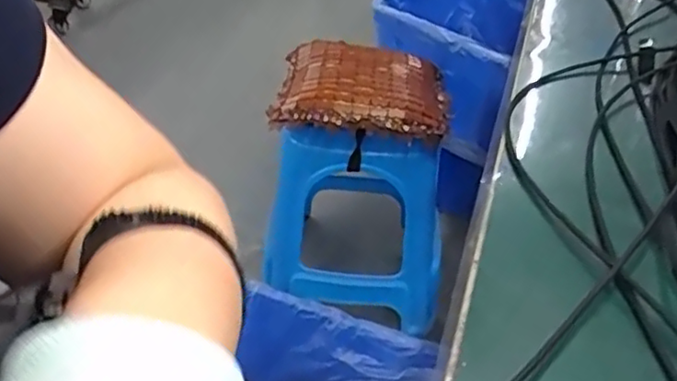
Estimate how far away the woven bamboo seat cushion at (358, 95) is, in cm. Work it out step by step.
Edge pixels: (267, 108), (449, 122)
Physical size ~ 31.3 cm
Apparent size = sqrt((449 - 267)**2 + (122 - 108)**2) = 183 px
Focal length ~ 650 px
Depth = focal length * physical size / apparent size = 650 * 31.3 / 183 = 111.2 cm
